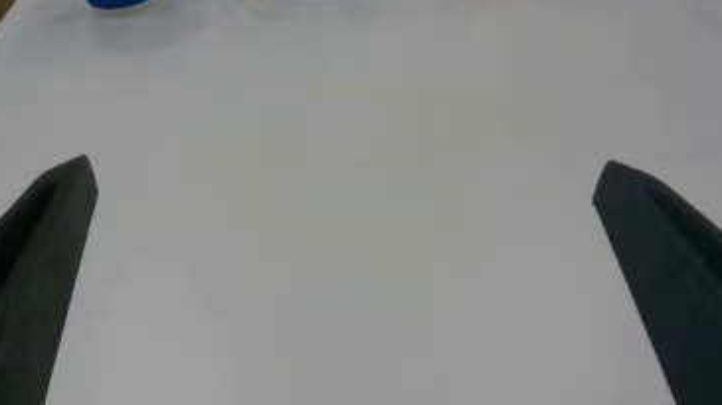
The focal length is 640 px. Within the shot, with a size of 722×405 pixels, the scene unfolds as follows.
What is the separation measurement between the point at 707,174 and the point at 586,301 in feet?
0.377

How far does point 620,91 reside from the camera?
15.81 inches

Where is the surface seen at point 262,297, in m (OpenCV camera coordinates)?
(-0.045, 0.043, 0.286)

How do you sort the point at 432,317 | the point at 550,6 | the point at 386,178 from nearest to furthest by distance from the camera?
the point at 432,317, the point at 386,178, the point at 550,6

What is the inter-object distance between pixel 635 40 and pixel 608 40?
1.8 centimetres

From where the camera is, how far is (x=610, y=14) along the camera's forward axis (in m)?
0.474

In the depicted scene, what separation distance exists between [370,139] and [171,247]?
0.430 feet

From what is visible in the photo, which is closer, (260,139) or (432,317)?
(432,317)

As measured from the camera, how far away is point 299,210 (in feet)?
1.072

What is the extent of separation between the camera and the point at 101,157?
0.359 meters

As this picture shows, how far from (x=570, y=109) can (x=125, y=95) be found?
0.278 meters

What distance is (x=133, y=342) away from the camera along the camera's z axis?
10.49 inches

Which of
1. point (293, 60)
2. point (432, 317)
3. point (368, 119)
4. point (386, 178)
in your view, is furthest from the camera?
point (293, 60)

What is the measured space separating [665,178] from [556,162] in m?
0.053

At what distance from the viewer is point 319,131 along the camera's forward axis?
0.376 m

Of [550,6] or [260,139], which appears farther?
[550,6]

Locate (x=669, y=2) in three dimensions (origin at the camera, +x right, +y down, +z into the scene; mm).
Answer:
(221, -145, 485)

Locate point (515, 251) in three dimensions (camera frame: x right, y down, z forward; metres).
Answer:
(0.071, 0.023, 0.306)

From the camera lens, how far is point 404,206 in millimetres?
329

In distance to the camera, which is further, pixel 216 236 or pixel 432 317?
pixel 216 236

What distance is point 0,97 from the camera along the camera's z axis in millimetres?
406

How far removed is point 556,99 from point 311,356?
0.753 ft

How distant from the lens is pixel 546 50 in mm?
439
